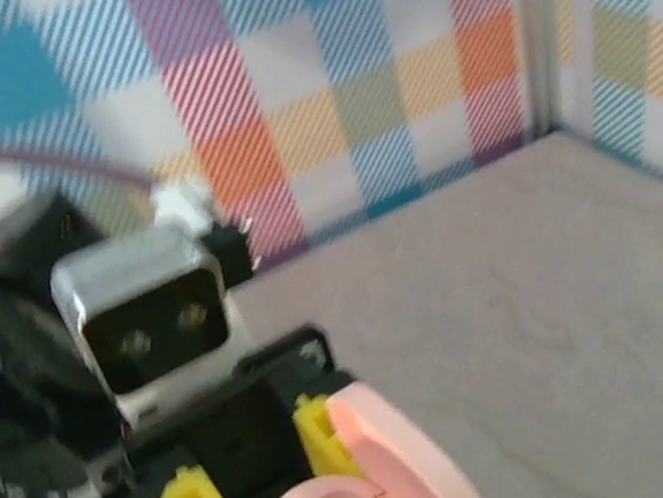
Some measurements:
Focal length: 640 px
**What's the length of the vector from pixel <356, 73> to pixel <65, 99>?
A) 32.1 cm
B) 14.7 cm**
A

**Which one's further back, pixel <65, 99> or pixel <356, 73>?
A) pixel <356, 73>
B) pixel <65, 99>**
A

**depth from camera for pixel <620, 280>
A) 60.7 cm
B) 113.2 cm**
A

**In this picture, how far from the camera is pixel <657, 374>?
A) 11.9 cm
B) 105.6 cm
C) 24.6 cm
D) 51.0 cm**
D

